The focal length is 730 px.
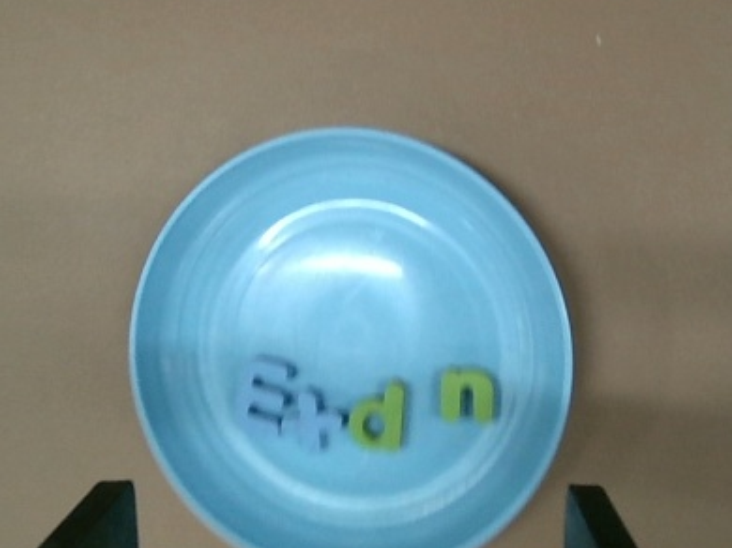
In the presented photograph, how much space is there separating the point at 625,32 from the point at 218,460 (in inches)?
10.62

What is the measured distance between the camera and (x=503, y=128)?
0.323 meters

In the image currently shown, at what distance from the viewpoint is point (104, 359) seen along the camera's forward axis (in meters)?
0.377

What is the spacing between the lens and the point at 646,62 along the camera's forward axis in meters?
0.307

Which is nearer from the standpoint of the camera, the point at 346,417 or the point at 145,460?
the point at 346,417

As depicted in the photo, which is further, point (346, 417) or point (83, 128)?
point (83, 128)

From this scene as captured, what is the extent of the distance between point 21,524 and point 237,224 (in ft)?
0.667

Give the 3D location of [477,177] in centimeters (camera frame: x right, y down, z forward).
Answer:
(4.7, -4.0, 29.9)

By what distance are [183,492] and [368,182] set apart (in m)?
0.165

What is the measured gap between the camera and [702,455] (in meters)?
0.311

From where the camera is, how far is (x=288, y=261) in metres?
0.346

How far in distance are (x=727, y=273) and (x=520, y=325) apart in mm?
91

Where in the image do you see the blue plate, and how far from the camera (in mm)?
[224,261], 348 mm

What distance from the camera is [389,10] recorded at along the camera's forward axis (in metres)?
0.332

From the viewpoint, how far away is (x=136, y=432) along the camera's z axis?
1.229 ft

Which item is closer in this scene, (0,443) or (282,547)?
(282,547)

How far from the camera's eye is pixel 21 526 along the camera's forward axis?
0.393 meters

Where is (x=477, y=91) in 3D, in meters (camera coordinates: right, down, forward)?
(0.051, -0.083, 0.325)
